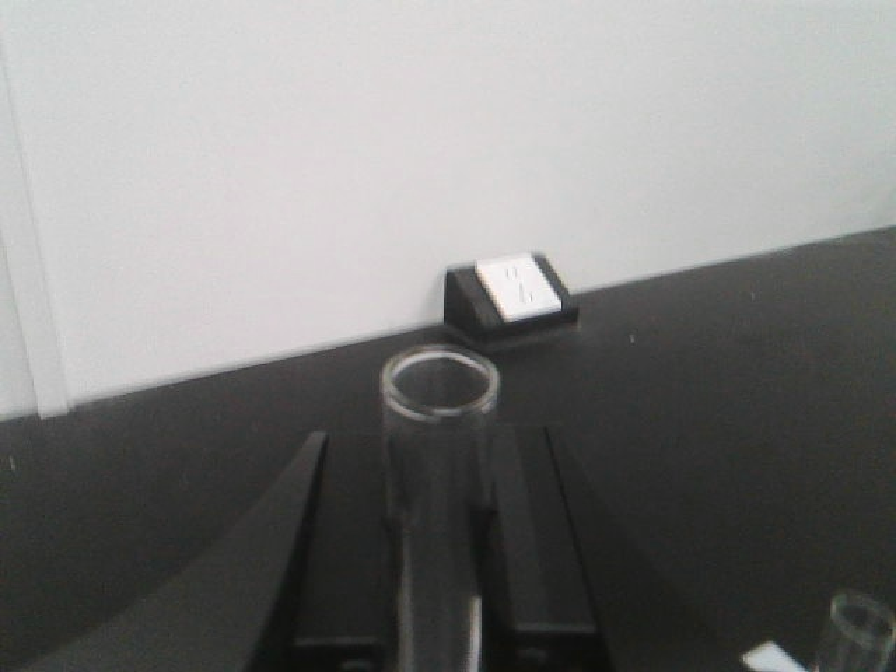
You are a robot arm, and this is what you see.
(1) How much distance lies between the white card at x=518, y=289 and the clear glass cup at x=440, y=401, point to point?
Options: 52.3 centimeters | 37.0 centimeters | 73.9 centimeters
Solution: 73.9 centimeters
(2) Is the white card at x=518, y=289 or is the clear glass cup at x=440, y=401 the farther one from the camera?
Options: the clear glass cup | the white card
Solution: the white card
